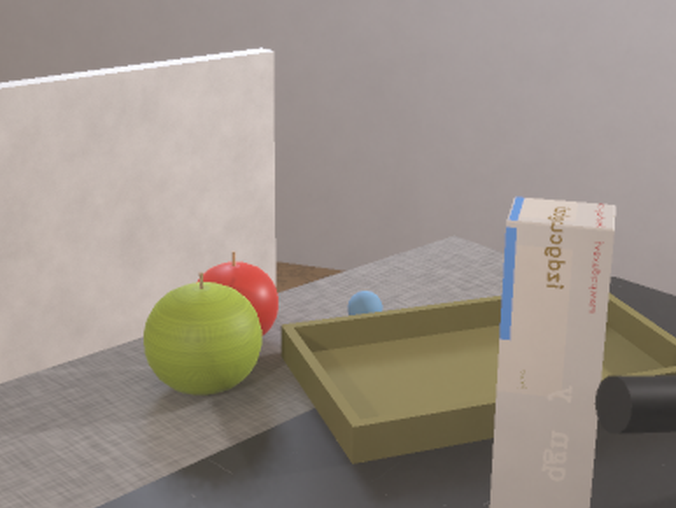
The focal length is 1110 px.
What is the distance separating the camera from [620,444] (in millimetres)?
653

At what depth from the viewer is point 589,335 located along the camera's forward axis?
0.489m

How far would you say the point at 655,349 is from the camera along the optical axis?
74.9cm

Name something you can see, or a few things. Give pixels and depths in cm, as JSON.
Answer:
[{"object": "box", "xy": [549, 384], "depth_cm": 50.2}]

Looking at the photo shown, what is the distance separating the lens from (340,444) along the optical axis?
2.137 feet

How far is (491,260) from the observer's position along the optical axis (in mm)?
942

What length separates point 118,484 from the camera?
618mm

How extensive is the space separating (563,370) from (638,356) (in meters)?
0.280

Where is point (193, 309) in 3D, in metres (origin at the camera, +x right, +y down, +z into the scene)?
(-0.087, 0.033, 0.683)

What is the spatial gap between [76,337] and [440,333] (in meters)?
0.436

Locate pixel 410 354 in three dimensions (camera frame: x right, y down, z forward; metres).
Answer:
(0.049, 0.068, 0.759)

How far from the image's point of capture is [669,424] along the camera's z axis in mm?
418

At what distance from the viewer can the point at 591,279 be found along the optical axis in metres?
0.480

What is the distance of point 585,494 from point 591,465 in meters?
0.016
